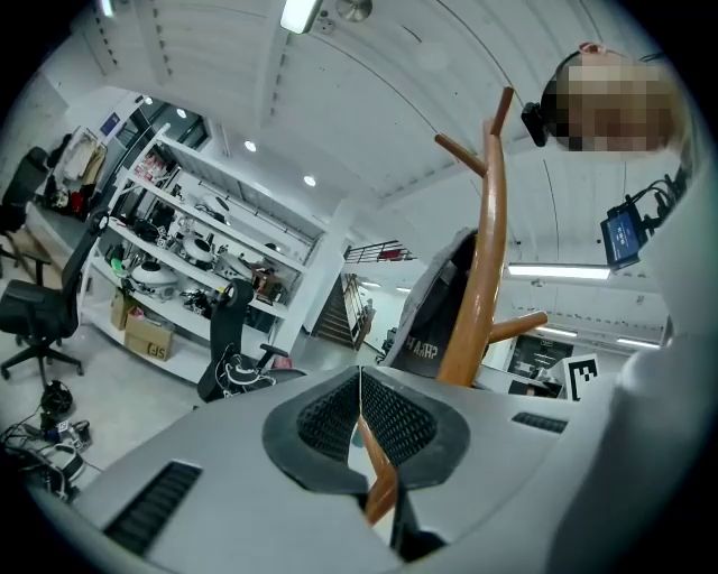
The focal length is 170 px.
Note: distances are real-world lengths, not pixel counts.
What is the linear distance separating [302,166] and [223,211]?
141.6 centimetres

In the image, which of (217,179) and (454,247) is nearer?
(454,247)

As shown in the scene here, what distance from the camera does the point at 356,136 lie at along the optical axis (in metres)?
1.46

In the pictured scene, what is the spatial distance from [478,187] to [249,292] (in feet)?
7.55

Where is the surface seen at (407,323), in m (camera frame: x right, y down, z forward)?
(0.060, 0.045, 0.194)

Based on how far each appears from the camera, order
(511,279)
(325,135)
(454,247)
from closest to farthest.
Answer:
(454,247), (325,135), (511,279)

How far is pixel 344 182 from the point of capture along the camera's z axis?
2.11 meters

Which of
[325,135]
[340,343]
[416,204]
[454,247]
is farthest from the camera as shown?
[340,343]

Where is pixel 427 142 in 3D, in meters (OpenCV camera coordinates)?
(0.652, -1.320, 1.229)

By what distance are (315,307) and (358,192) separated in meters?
2.80

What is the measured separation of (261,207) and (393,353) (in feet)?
6.70

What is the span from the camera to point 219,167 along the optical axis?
3.266 ft

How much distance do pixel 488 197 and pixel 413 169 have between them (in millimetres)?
1927

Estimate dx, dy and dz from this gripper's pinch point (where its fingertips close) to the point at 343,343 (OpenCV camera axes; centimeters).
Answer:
(-38.6, 158.4, 449.8)

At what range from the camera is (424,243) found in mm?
2865

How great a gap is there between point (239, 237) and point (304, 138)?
1.55m

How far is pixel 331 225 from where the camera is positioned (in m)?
1.98

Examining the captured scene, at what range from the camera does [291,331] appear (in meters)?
1.79

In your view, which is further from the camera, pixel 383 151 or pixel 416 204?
pixel 416 204

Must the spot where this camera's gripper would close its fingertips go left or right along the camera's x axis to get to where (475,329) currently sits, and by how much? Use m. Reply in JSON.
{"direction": "right", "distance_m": 0.092}

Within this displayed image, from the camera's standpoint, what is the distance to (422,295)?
196mm

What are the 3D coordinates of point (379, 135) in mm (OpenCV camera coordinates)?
(223, -1501, 1357)

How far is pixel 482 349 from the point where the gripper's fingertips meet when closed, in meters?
0.10

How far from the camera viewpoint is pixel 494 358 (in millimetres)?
2945

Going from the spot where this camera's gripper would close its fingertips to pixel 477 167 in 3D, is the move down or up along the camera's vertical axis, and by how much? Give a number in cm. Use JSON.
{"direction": "up", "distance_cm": 21.3}

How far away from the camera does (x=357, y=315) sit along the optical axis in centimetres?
507.9
